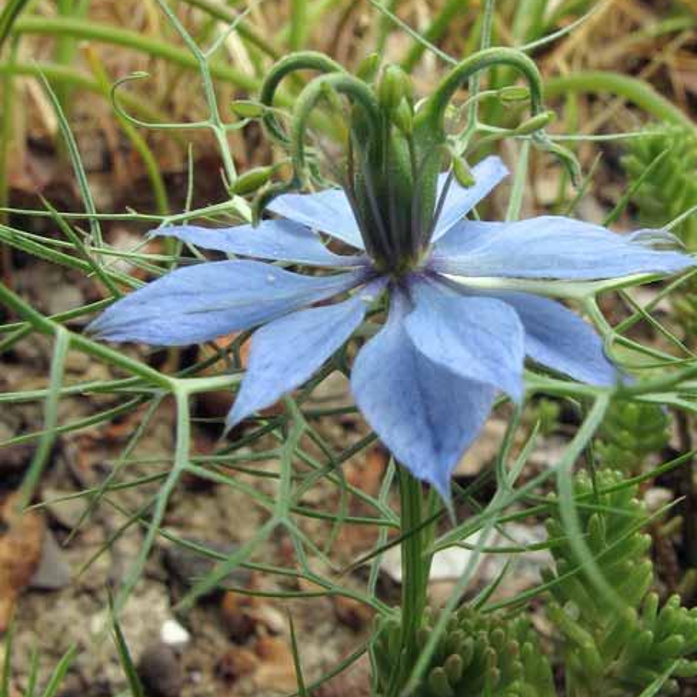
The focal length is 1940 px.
distance from camera to the blue flower near 426,316 - 132 mm
the blue petal near 214,300 maximum length - 19 mm
max dimension of the blue flower near 426,316 - 42 mm
the blue petal near 214,300 depth value - 135 mm
